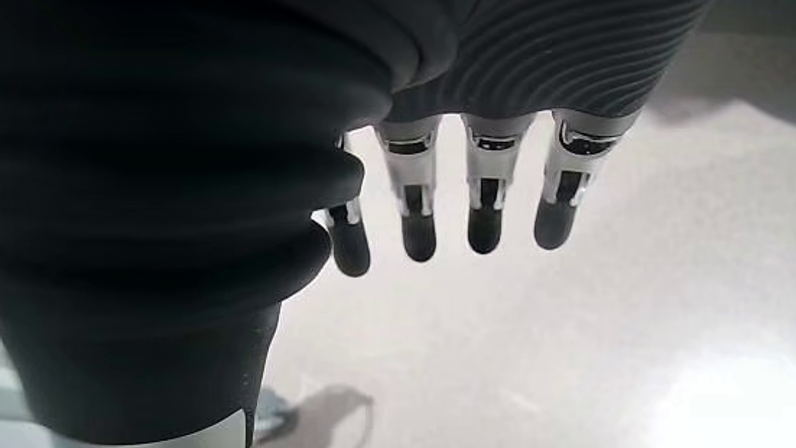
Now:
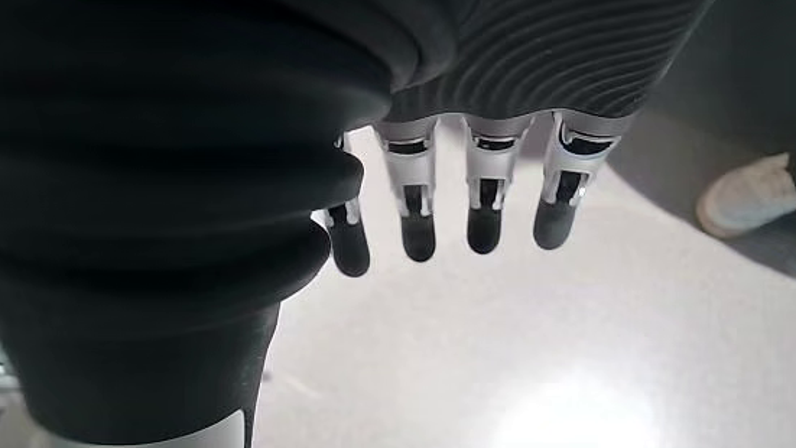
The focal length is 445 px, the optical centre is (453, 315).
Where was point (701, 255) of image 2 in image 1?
out of view
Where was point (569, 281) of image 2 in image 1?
[737, 242]
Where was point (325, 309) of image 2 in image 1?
[487, 321]
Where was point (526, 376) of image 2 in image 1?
[708, 353]
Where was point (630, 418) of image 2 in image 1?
out of view
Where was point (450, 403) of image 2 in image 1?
[629, 393]
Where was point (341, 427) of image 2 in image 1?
[525, 429]
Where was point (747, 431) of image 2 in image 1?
out of view
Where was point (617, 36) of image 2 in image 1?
on the gripper
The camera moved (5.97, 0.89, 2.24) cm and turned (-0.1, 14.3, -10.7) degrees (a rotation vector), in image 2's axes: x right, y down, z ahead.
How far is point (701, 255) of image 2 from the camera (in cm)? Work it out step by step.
Same point in image 1: out of view, so can't triangulate
Estimated depth ≈ 65.2 cm
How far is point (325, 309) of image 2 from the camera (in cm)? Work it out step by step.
Same point in image 1: (487, 321)
Lens distortion: small
With the camera's turn undone = (487, 321) rotated by (0.1, -14.3, 10.7) degrees = (374, 316)
Disparity in x = 374 - 325 = 49 px
Pixels from centre = 374 - 453 = -79 px
Depth = (focal length * move right - pixels from centre * move ahead) / disparity = (445 * 5.97 - (-79) * 2.24) / 49 = (2656.65 - (-176.96)) / 49 = 2833.61 / 49 = 57.8 cm
